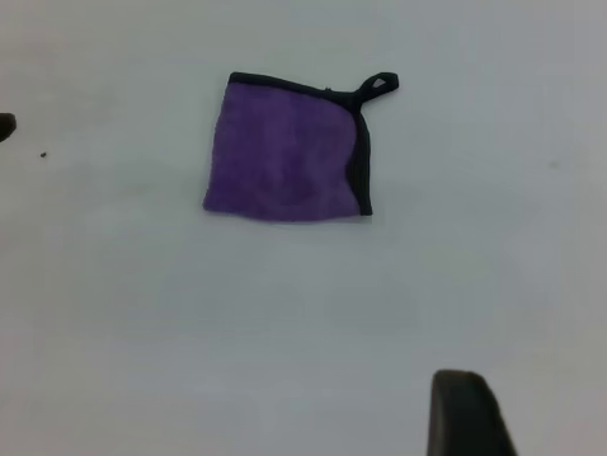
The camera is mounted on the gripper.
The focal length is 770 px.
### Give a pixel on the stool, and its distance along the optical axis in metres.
I'd need a view that shows the stool, and this one doesn't.

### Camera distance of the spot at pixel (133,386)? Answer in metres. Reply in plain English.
From the lens, the spot at pixel (133,386) is about 0.482 m away.

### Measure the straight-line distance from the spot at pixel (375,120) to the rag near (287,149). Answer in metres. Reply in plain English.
The direct distance between the spot at pixel (375,120) and the rag near (287,149) works out to 0.072 m.

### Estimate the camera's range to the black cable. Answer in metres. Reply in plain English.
This image doesn't seem to have a black cable in it.

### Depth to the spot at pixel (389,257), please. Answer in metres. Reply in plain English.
The estimated depth of the spot at pixel (389,257) from the camera is 0.528 m.

